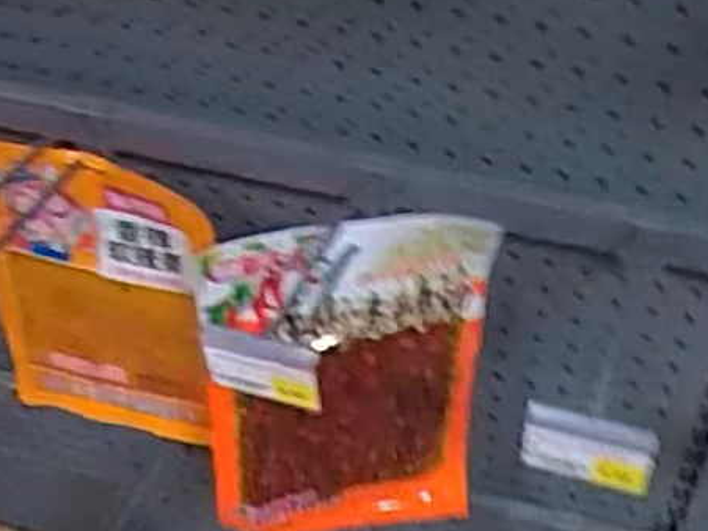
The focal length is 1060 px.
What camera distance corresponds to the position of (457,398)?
760 mm

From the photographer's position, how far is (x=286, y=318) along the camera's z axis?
67.5cm

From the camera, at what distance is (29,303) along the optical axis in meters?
0.818

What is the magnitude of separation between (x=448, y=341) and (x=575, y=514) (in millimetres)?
239

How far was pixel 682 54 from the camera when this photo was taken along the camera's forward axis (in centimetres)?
59.1

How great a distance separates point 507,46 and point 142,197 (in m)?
0.267

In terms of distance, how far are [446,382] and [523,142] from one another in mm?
188

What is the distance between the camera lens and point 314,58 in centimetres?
66.4

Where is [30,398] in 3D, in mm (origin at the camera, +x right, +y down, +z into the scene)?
(-272, 112, 901)

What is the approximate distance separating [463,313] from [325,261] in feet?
0.411

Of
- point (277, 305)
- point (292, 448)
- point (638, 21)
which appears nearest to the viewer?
point (638, 21)

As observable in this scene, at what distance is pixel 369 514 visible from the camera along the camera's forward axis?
82.4cm

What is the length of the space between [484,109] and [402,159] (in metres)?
0.062

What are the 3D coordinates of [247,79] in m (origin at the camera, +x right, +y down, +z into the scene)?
(-0.068, -0.119, 0.685)

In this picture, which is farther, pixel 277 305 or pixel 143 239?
pixel 143 239

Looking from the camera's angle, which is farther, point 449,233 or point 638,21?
point 449,233

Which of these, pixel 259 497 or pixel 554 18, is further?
pixel 259 497

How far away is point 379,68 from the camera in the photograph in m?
0.655

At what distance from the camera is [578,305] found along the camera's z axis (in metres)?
0.734

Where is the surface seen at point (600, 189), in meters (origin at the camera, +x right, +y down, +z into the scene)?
(0.154, -0.048, 0.659)

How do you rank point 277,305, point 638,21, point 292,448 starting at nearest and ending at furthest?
1. point 638,21
2. point 277,305
3. point 292,448

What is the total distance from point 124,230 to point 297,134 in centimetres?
14.7

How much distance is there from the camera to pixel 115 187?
2.374ft
